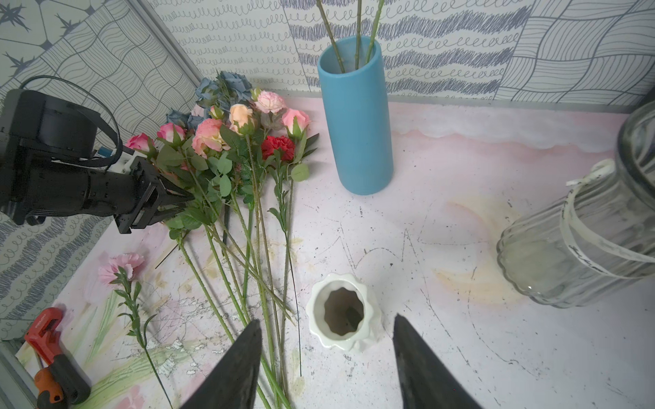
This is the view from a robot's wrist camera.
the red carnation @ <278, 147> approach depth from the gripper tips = 38.0cm
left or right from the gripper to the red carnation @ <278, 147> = Left
